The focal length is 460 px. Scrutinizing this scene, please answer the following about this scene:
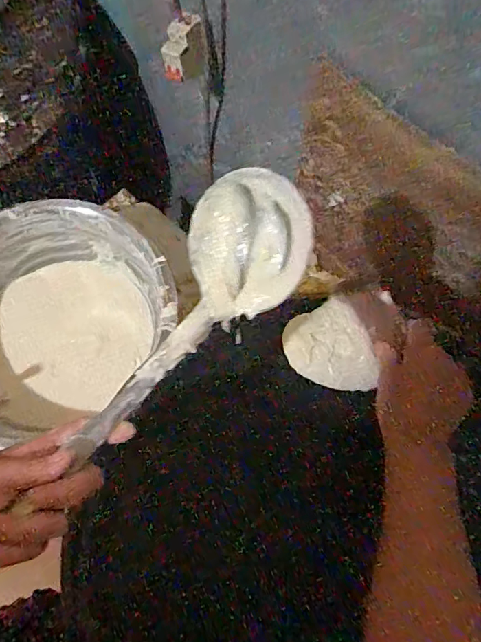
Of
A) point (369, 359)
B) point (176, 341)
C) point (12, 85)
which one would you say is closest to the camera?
point (176, 341)

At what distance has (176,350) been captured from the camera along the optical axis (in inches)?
14.19

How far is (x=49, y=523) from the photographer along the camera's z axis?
0.312m

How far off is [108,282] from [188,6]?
1.513 ft

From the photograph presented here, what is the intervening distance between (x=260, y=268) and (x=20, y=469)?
9.16 inches

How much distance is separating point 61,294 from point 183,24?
0.494 m

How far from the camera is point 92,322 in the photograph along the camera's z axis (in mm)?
844

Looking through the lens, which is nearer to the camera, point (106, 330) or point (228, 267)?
point (228, 267)

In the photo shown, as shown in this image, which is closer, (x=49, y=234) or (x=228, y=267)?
(x=228, y=267)

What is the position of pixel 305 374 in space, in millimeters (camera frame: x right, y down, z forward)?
(72, 60, 523)

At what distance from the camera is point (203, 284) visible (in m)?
0.393

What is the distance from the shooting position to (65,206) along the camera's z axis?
0.787m

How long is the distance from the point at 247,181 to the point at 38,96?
59.6cm

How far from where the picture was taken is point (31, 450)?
330 millimetres

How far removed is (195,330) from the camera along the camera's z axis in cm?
36.7

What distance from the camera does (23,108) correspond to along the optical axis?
0.754 m

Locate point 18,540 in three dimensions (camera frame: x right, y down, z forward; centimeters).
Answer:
(-15.3, 15.1, 30.7)

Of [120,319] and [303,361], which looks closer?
[303,361]

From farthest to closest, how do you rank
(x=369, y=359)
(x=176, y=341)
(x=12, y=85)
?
(x=12, y=85) > (x=369, y=359) > (x=176, y=341)

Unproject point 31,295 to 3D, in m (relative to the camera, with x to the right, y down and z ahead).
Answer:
(-0.396, -0.049, 0.857)

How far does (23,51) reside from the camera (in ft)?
2.629

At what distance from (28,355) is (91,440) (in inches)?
21.68

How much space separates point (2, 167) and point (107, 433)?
60.4 centimetres
